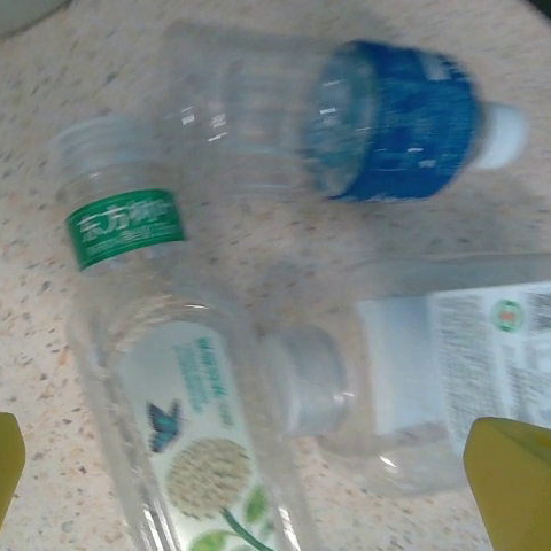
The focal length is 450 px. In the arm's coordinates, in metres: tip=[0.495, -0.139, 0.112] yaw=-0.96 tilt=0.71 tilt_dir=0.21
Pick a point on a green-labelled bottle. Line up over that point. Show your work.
Green-labelled bottle: pixel (173, 402)
Going straight down, the gripper lands at: (201, 415)
Gap right in the picture ≈ -0.008 m
Gap up in the picture ≈ 0.004 m
Picture right, in the arm's axes = (cos(yaw), sin(yaw)) = (cos(-0.96), sin(-0.96)) = (0.574, -0.819)
Picture up, in the arm's axes = (-sin(yaw), cos(yaw)) = (0.819, 0.574)
Move = gap right · picture right + gap up · picture up = -0.008 · (0.574, -0.819) + 0.004 · (0.819, 0.574) = (-0.001, 0.009) m
Goal = tip + move = (0.495, -0.139) + (-0.001, 0.009) = (0.494, -0.130) m
Length of the move = √((-0.001)² + 0.009²) = 0.009 m
Lined up already (within 0.02 m)? 0.009 < 0.02, so yes
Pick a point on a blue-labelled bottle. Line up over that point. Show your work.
Blue-labelled bottle: pixel (386, 121)
Going straight down, the gripper lands at: (201, 415)
Gap right in the picture ≈ 0.064 m
Gap up in the picture ≈ 0.100 m
Picture right, in the arm's axes = (cos(yaw), sin(yaw)) = (cos(-0.96), sin(-0.96)) = (0.574, -0.819)
Picture up, in the arm's axes = (-sin(yaw), cos(yaw)) = (0.819, 0.574)
Move = gap right · picture right + gap up · picture up = 0.064 · (0.574, -0.819) + 0.100 · (0.819, 0.574) = (0.119, 0.005) m
Goal = tip + move = (0.495, -0.139) + (0.119, 0.005) = (0.614, -0.134) m
Length of the move = √(0.119² + 0.005²) = 0.119 m
Lined up already (within 0.02 m)? 0.119 ≥ 0.02, so no
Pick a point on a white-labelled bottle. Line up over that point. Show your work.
White-labelled bottle: pixel (495, 344)
Going straight down, the gripper lands at: (201, 415)
Gap right in the picture ≈ 0.116 m
Gap up in the picture ≈ 0.021 m
Picture right, in the arm's axes = (cos(yaw), sin(yaw)) = (cos(-0.96), sin(-0.96)) = (0.574, -0.819)
Picture up, in the arm's axes = (-sin(yaw), cos(yaw)) = (0.819, 0.574)
Move = gap right · picture right + gap up · picture up = 0.116 · (0.574, -0.819) + 0.021 · (0.819, 0.574) = (0.084, -0.083) m
Goal = tip + move = (0.495, -0.139) + (0.084, -0.083) = (0.579, -0.222) m
Length of the move = √(0.084² + (-0.083)²) = 0.118 m
Lined up already (within 0.02 m)? 0.118 ≥ 0.02, so no
